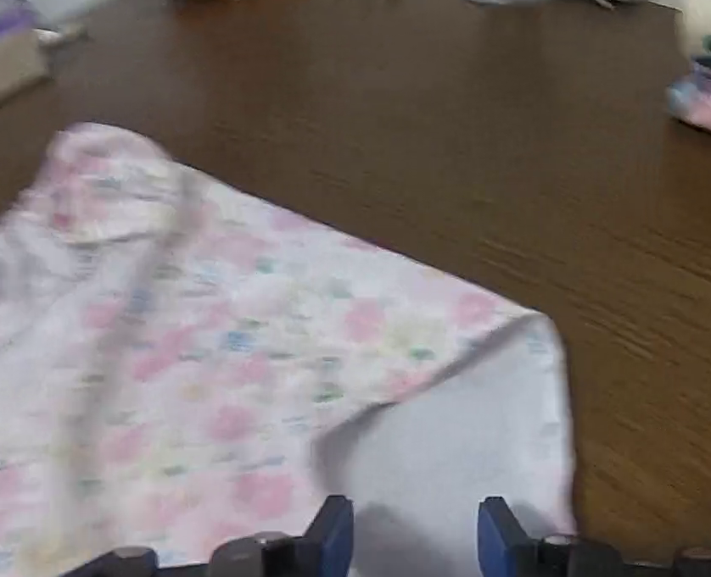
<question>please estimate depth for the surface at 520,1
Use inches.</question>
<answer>21.3</answer>
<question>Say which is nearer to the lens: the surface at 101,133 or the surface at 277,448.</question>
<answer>surface at 277,448</answer>
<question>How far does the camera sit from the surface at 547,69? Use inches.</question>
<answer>17.3</answer>
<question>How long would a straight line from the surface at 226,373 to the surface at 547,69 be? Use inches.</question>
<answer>13.5</answer>
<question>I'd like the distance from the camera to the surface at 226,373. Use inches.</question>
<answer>9.2</answer>
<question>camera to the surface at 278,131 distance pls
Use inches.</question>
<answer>15.6</answer>
